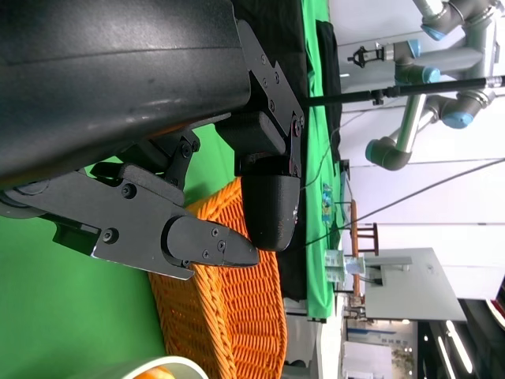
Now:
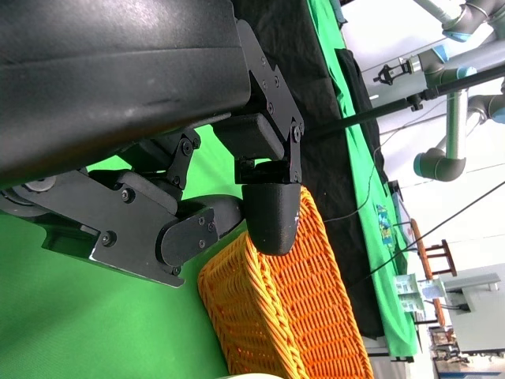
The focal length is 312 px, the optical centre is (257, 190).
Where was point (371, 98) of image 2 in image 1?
[341, 76]
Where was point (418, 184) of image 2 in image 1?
[367, 166]
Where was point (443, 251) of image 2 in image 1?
[372, 233]
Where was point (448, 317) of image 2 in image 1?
[363, 288]
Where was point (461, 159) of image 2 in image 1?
[408, 152]
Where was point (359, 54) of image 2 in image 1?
[340, 27]
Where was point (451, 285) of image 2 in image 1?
[372, 261]
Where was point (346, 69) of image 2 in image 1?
[323, 44]
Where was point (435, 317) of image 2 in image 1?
[352, 289]
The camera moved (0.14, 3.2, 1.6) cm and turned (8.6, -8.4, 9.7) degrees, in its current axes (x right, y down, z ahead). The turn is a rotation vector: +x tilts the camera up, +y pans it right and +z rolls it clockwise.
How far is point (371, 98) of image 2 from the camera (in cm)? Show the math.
Same point in image 1: (341, 76)
Lens distortion: small
Without the rotation = (341, 76) rotated by (-8.6, 8.4, -9.7) degrees = (370, 106)
Parallax in y = 106 - 98 = 8 px, too small to triangulate
Estimated depth: about 145.1 cm
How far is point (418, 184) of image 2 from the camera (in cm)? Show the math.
Same point in image 1: (367, 166)
Lens distortion: small
Without the rotation = (367, 166) rotated by (-8.6, 8.4, -9.7) degrees = (419, 189)
Parallax in y = 189 - 184 = 5 px, too small to triangulate
Estimated depth: about 174.4 cm
